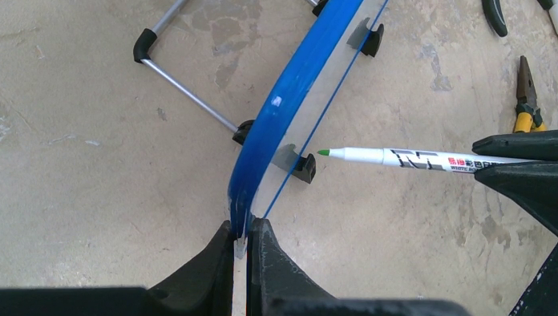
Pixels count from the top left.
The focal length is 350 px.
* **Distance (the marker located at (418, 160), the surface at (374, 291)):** 17 centimeters
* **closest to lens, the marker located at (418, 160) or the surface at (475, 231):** the marker located at (418, 160)
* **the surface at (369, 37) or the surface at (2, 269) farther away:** the surface at (369, 37)
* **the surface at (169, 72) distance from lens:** 27 centimeters
